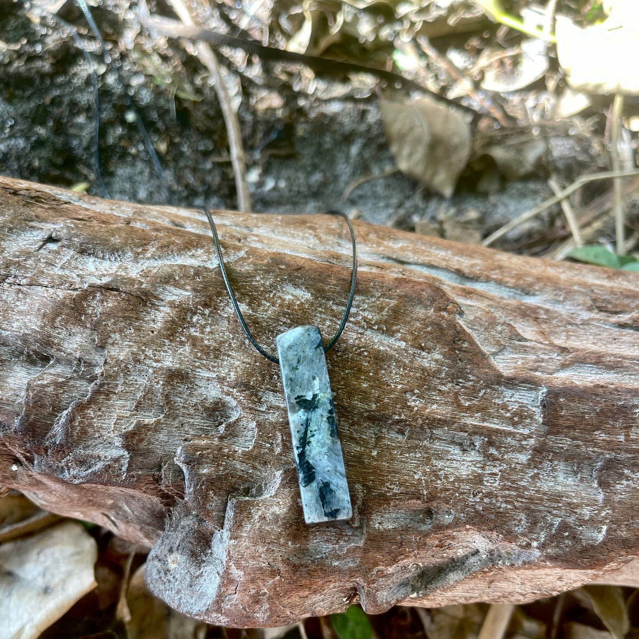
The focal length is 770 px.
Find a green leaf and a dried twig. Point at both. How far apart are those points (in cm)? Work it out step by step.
Green leaf: pixel (595, 256), depth: about 24.4 cm
Dried twig: pixel (615, 169), depth: about 26.3 cm
Gap in the image plane: about 3.4 cm
Depth gap = 26.3 - 24.4 = 1.9 cm
Total distance = sqrt(gap in the image plane^2 + depth gap^2) = sqrt(3.4^2 + 1.9^2) = 3.9 cm
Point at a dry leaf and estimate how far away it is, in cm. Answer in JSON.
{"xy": [427, 141], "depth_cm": 26.2}
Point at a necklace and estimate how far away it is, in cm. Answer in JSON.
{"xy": [308, 403], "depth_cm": 17.1}
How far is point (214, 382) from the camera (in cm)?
17.3
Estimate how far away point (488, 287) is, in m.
0.199
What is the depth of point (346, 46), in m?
0.269
